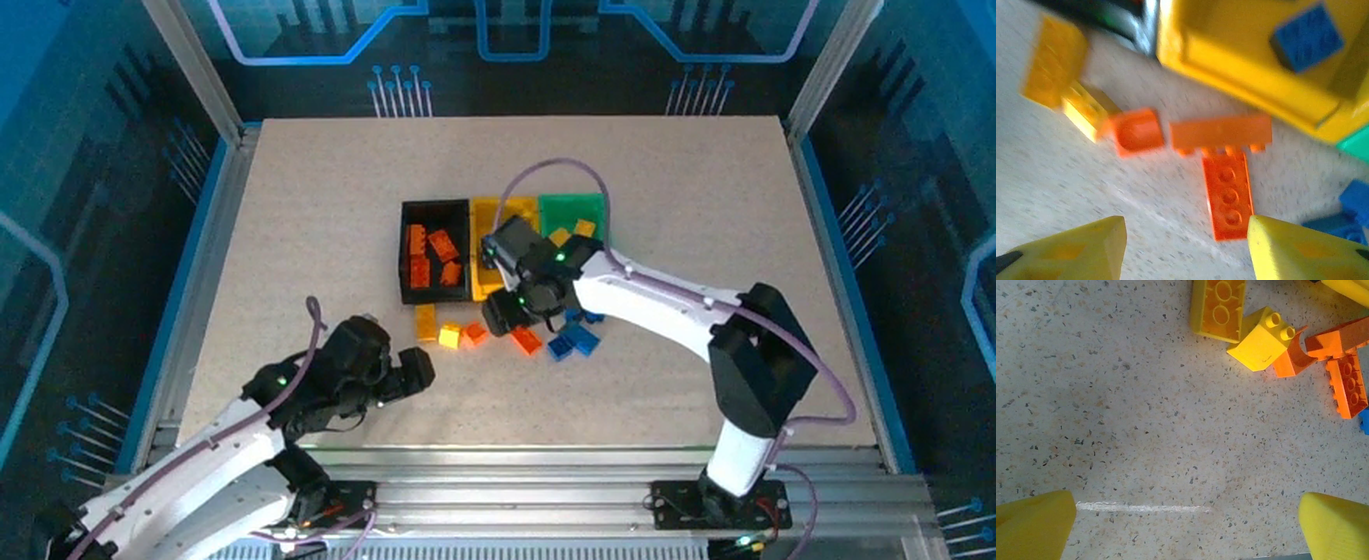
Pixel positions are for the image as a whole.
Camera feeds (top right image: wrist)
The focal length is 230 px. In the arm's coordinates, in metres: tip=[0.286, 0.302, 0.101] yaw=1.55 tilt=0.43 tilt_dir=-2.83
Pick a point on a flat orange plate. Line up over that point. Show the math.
Flat orange plate: pixel (1228, 195)
Where the gripper would land: (1203, 180)
Offset right in the picture: about 0.019 m
Offset up in the picture: about -0.008 m
Picture right, in the arm's axes = (cos(yaw), sin(yaw)) = (cos(1.55), sin(1.55)) = (0.021, 1.000)
Picture up, in the arm's axes = (-sin(yaw), cos(yaw)) = (-1.000, 0.021)
Move = offset right * picture right + offset up * picture up = 0.019 * (0.021, 1.000) + (-0.008) * (-1.000, 0.021) = (0.008, 0.019) m
New position = tip + move = (0.286, 0.302) + (0.008, 0.019) = (0.294, 0.321) m
Distance to move = sqrt(0.008^2 + 0.019^2) = 0.021 m
Lined up already (within 0.02 m)? 0.021 >= 0.02, so no
